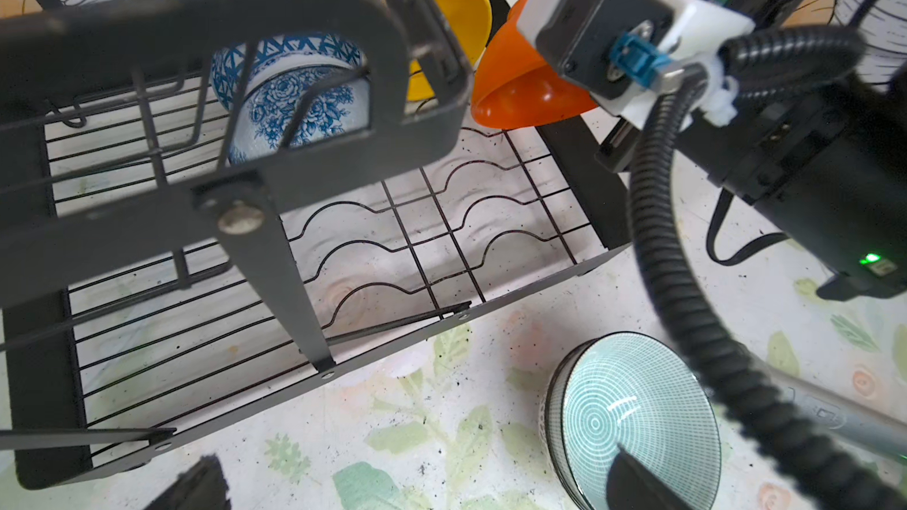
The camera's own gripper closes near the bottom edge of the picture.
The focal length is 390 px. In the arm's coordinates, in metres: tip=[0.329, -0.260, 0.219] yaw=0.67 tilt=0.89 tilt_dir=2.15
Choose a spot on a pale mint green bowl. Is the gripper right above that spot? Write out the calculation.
Pale mint green bowl: pixel (626, 397)
Going straight down, the gripper lands at: (383, 456)
Offset right in the image ≈ 0.177 m
Offset up in the image ≈ 0.036 m
Image right, in the arm's axes = (cos(yaw), sin(yaw)) = (cos(0.67), sin(0.67)) = (0.784, 0.621)
Image up, in the arm's axes = (-sin(yaw), cos(yaw)) = (-0.621, 0.784)
Move = offset right * image right + offset up * image up = 0.177 * (0.784, 0.621) + 0.036 * (-0.621, 0.784) = (0.116, 0.138) m
Goal = tip + move = (0.329, -0.260) + (0.116, 0.138) = (0.445, -0.122) m
Distance to move = sqrt(0.116^2 + 0.138^2) = 0.180 m
Lined up (within 0.02 m)? 0.180 >= 0.02, so no
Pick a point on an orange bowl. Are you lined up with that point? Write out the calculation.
Orange bowl: pixel (507, 111)
Going straight down, the gripper lands at: (383, 456)
Offset right in the image ≈ 0.078 m
Offset up in the image ≈ 0.209 m
Image right, in the arm's axes = (cos(yaw), sin(yaw)) = (cos(0.67), sin(0.67)) = (0.784, 0.621)
Image up, in the arm's axes = (-sin(yaw), cos(yaw)) = (-0.621, 0.784)
Move = offset right * image right + offset up * image up = 0.078 * (0.784, 0.621) + 0.209 * (-0.621, 0.784) = (-0.069, 0.212) m
Goal = tip + move = (0.329, -0.260) + (-0.069, 0.212) = (0.260, -0.048) m
Distance to move = sqrt((-0.069)^2 + 0.212^2) = 0.223 m
Lined up (within 0.02 m)? 0.223 >= 0.02, so no
